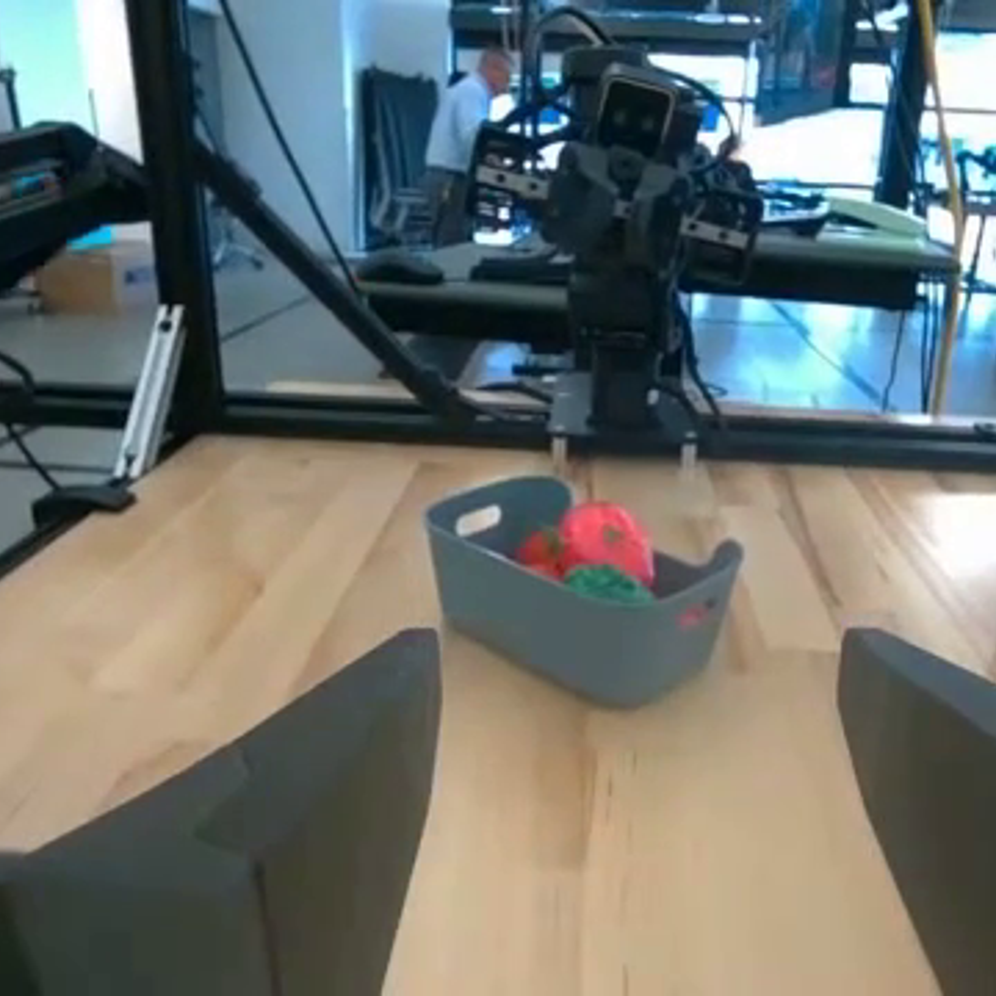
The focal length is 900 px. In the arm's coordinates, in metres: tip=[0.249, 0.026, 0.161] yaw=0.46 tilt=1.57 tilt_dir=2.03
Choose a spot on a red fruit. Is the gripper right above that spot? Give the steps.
Red fruit: pixel (604, 535)
Spot straight below the gripper: below the picture
Gap right in the picture ~ 0.011 m
Gap up in the picture ~ 0.319 m
Picture right, in the arm's axes = (cos(yaw), sin(yaw)) = (cos(0.46), sin(0.46)) = (0.896, 0.444)
Picture up, in the arm's axes = (-sin(yaw), cos(yaw)) = (-0.444, 0.896)
Move = gap right * picture right + gap up * picture up = 0.011 * (0.896, 0.444) + 0.319 * (-0.444, 0.896) = (-0.132, 0.291) m
Goal = tip + move = (0.249, 0.026) + (-0.132, 0.291) = (0.117, 0.317) m
Length of the move = sqrt((-0.132)**2 + 0.291**2) = 0.320 m
Lined up (within 0.02 m)? 0.320 >= 0.02, so no
